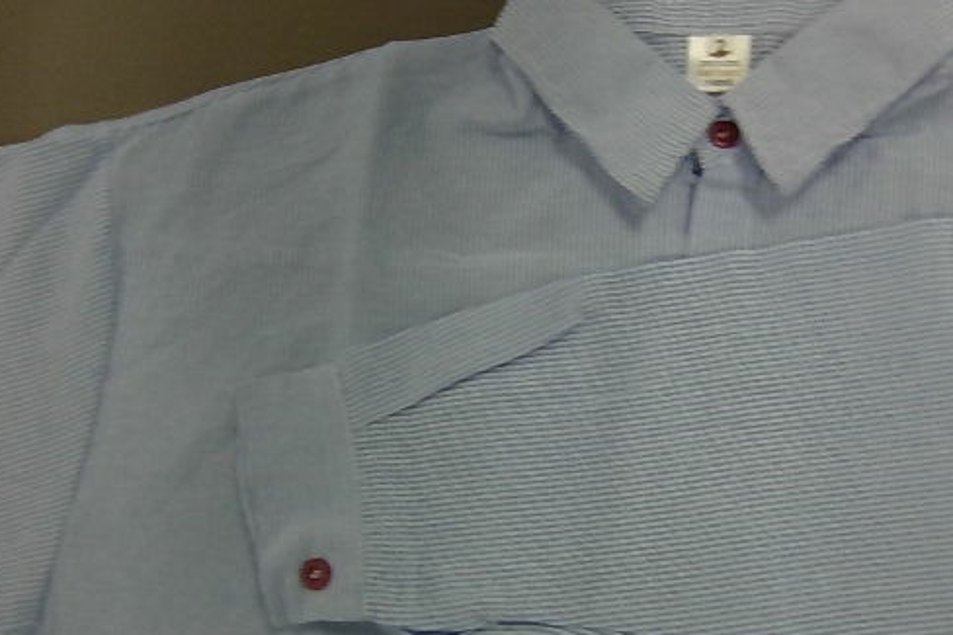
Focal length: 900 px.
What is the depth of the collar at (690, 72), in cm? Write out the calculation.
True span: about 16.4 cm
Edges: (527, 78), (933, 65)
Span in pixels = sqrt((933 - 527)^2 + (78 - 65)^2) = 406 px
Depth = focal length * true span / span in pixels = 900 * 16.4 / 406 = 36.4 cm
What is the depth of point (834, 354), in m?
0.359
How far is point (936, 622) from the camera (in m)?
0.339
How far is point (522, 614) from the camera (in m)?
0.353
